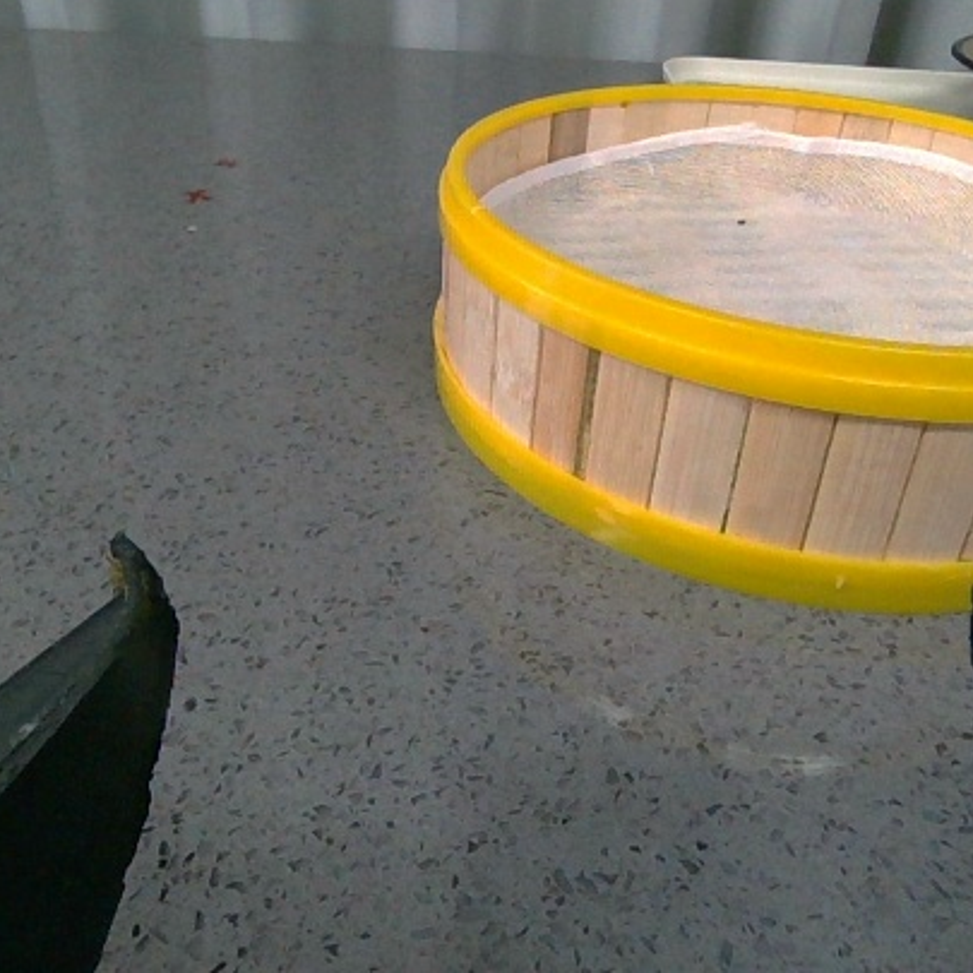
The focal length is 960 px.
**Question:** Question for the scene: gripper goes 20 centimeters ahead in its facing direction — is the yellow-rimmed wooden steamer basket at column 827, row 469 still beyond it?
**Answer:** No.

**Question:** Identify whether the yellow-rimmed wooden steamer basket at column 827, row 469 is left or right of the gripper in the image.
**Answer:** Right.

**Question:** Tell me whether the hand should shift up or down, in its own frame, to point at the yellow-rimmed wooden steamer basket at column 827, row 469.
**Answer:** Down.

